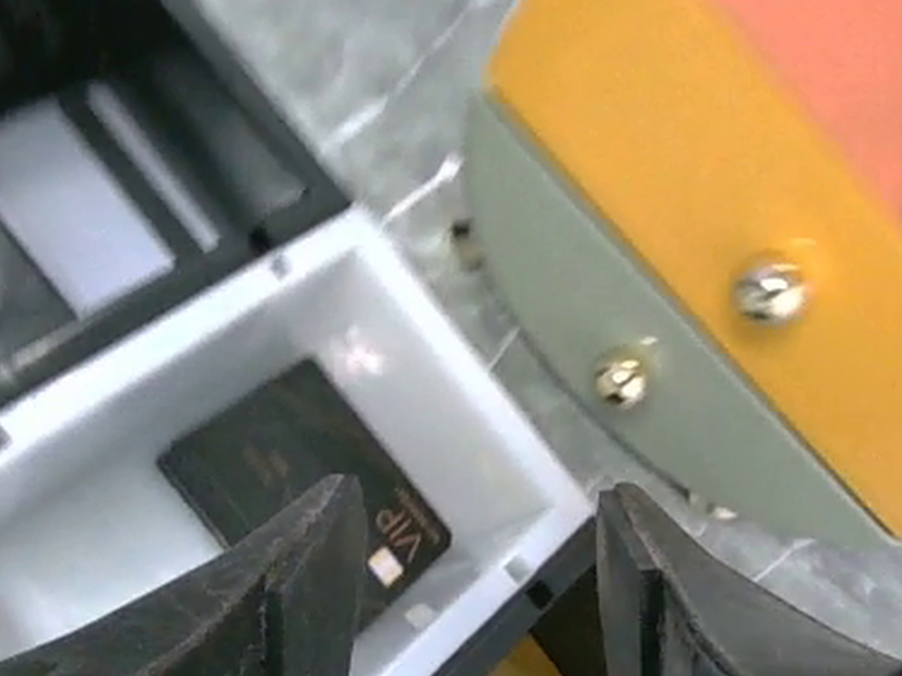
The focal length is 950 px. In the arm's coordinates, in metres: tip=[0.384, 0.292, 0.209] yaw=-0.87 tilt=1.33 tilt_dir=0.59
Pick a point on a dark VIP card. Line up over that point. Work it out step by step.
Dark VIP card: at (292, 434)
Going straight down, the gripper lands at: (258, 653)
Gap right in the picture ≈ 0.002 m
Gap up in the picture ≈ 0.073 m
Picture right, in the arm's axes = (cos(yaw), sin(yaw)) = (cos(-0.87), sin(-0.87)) = (0.645, -0.764)
Picture up, in the arm's axes = (-sin(yaw), cos(yaw)) = (0.764, 0.645)
Move = gap right × picture right + gap up × picture up = 0.002 × (0.645, -0.764) + 0.073 × (0.764, 0.645) = (0.057, 0.046) m
Target = tip + move = (0.384, 0.292) + (0.057, 0.046) = (0.441, 0.338) m
Length of the move = √(0.057² + 0.046²) = 0.073 m
Lined up to begin with (within 0.02 m)? 0.073 ≥ 0.02, so no
